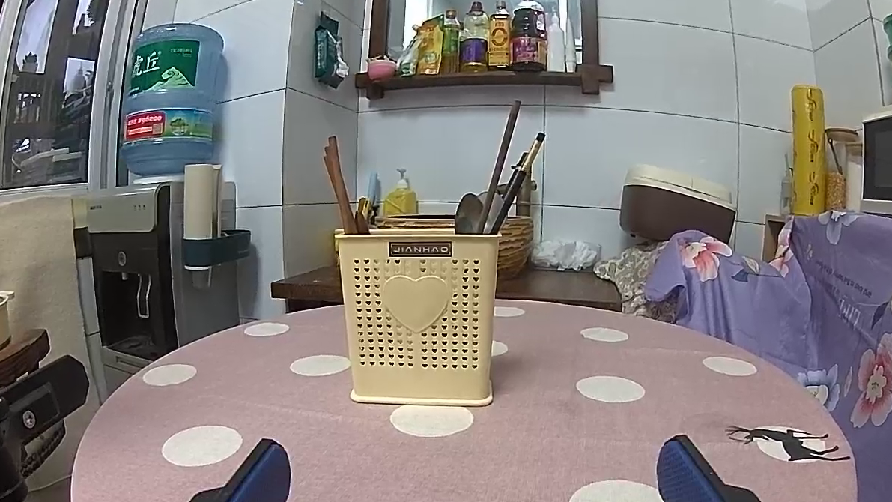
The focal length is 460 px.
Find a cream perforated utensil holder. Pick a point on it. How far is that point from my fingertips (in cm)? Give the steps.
Where the fingertips would meet: pixel (477, 436), depth ~ 12.9 cm
Cream perforated utensil holder: pixel (419, 291), depth ~ 38.7 cm
Forward = object depth - fingertip depth = 38.7 - 12.9 = 25.8 cm
Right of the fingertips ~ -4.6 cm
Down from the fingertips ~ -5.2 cm
Total distance = sqrt(forward**2 + right**2 + down**2) = sqrt(25.8**2 + (-4.6)**2 + (-5.2)**2) = 26.7 cm
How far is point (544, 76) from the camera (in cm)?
113.8
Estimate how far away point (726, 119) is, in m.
1.126
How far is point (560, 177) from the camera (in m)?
1.277
